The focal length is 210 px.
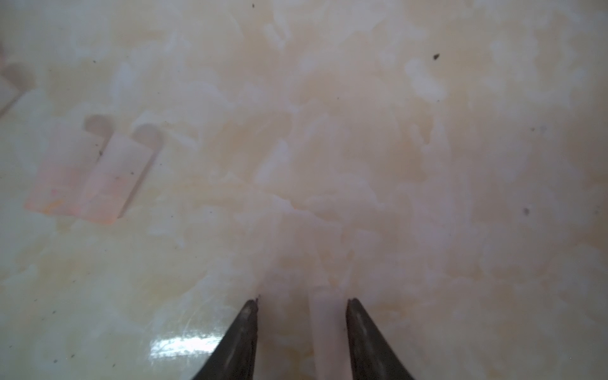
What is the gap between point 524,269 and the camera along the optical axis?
0.106m

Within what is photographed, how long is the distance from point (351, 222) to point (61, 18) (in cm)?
17.1

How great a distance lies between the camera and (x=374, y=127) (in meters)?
0.108

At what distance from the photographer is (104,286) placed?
3.81 inches

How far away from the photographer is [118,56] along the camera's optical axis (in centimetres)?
10.5

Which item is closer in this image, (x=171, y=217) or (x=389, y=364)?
(x=389, y=364)

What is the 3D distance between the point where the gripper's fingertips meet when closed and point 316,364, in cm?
2.6

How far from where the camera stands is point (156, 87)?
0.344 feet

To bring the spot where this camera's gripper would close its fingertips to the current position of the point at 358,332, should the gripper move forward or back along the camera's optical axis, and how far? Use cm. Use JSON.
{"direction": "back", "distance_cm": 1.9}

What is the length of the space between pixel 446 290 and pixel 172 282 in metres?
0.130

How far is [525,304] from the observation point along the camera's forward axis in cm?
10.4

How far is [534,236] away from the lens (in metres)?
0.107

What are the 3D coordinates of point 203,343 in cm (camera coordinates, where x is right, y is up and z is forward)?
(-4.5, -6.5, 9.7)

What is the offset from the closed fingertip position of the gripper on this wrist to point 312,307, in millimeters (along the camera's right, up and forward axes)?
(6, -1, 6)

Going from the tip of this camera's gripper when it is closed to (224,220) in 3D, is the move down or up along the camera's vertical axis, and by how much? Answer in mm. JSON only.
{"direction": "up", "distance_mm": 37}

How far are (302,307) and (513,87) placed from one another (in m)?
0.152

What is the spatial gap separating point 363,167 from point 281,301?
7.2 cm

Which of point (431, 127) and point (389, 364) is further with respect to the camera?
point (431, 127)

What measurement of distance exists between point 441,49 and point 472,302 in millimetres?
121

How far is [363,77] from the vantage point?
0.360ft

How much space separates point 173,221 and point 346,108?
99 mm

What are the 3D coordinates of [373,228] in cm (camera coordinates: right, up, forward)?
(3.5, -1.7, 10.4)

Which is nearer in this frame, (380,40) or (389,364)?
(389,364)

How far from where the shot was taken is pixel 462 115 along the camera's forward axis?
11.1 cm

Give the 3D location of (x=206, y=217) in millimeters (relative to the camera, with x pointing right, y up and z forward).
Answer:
(-45, -12, 101)
